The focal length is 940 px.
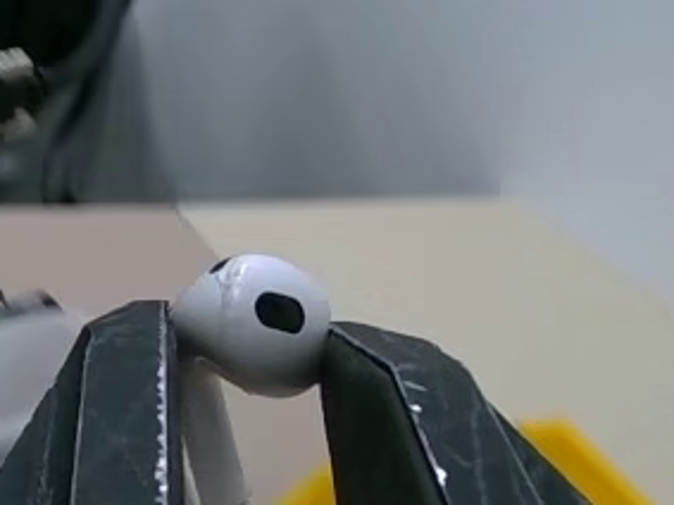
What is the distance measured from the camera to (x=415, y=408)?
0.247 ft

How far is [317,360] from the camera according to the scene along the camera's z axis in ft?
0.324

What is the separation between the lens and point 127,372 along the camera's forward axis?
0.077m

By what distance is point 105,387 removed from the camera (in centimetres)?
7.4

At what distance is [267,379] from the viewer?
0.321 feet

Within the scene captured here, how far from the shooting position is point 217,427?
0.111 meters

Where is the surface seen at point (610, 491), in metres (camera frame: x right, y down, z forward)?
(0.138, 0.123, 0.503)

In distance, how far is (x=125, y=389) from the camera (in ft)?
0.243

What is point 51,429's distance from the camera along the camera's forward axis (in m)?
0.068

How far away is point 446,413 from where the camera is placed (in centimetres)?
7.5
